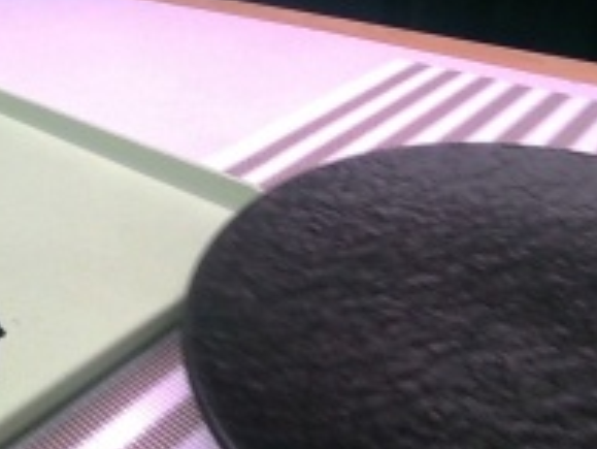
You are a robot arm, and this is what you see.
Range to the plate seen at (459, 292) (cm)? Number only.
23.1
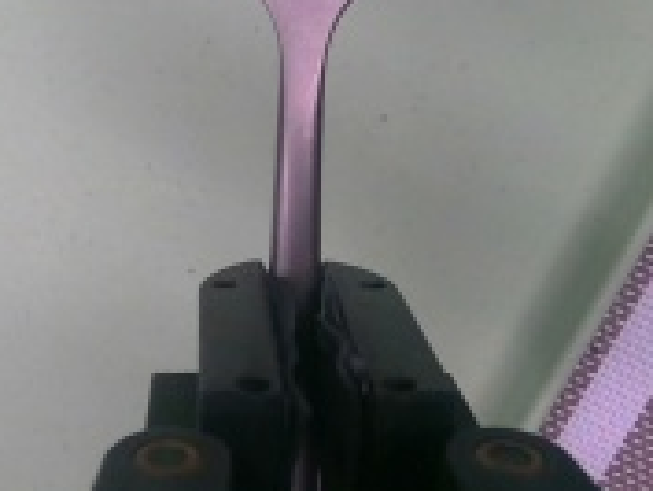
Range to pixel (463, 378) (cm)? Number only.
16.1
